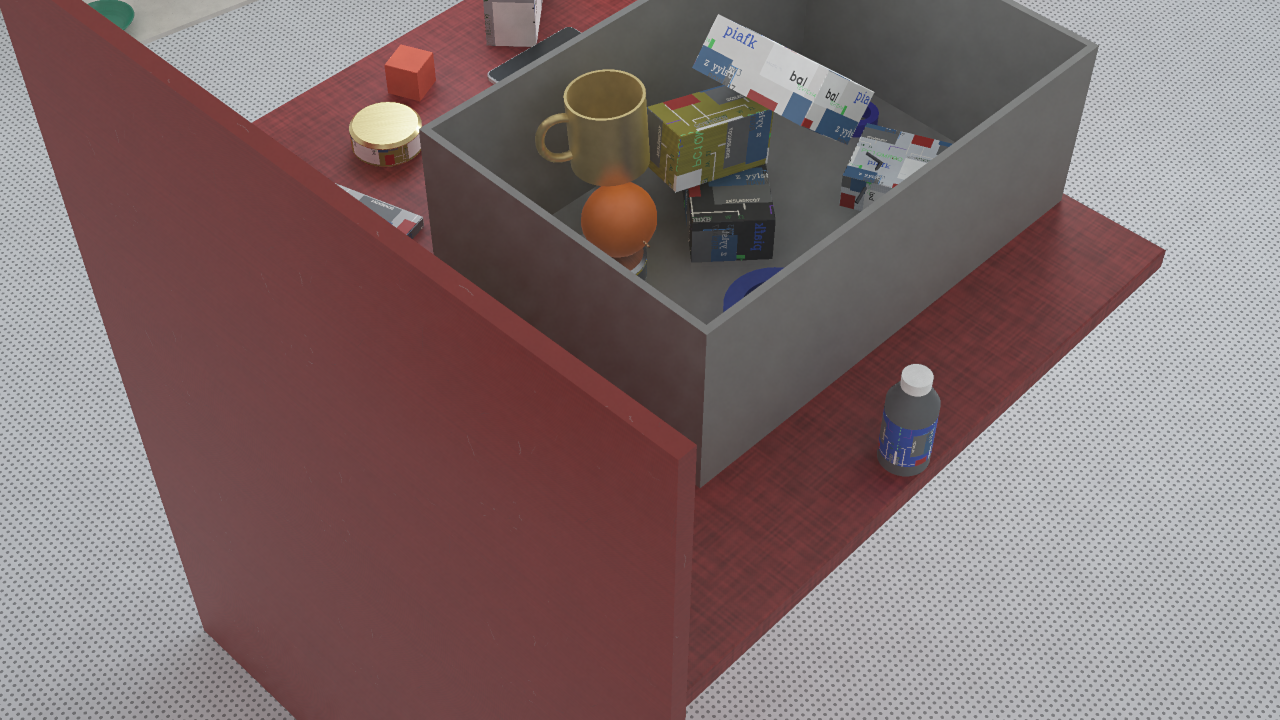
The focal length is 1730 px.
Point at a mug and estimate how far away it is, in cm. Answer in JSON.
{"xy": [606, 139], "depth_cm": 177.9}
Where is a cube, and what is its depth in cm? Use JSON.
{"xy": [410, 72], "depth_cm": 207.8}
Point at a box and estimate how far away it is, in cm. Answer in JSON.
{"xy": [707, 136], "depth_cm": 184.8}
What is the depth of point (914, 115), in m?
2.08
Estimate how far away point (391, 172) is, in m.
2.02
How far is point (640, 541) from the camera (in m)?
1.38
